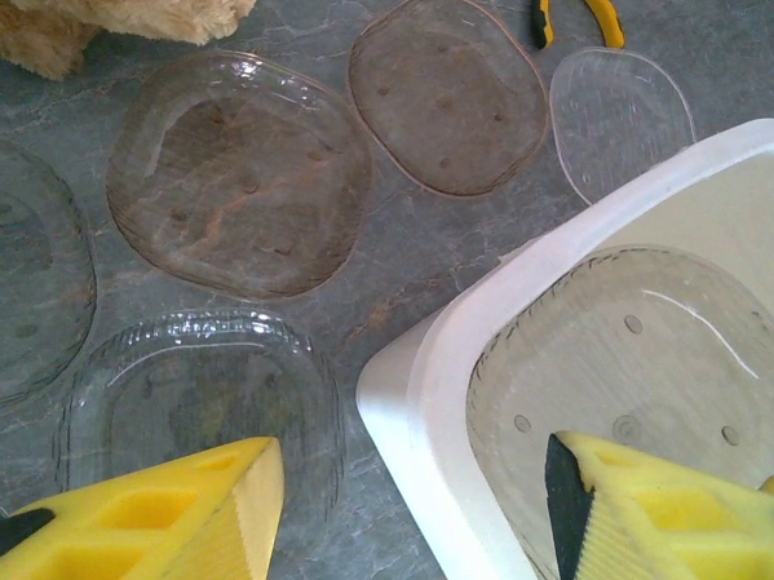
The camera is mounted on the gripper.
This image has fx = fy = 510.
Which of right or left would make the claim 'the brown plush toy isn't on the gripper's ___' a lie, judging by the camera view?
left
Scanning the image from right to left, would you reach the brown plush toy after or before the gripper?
after
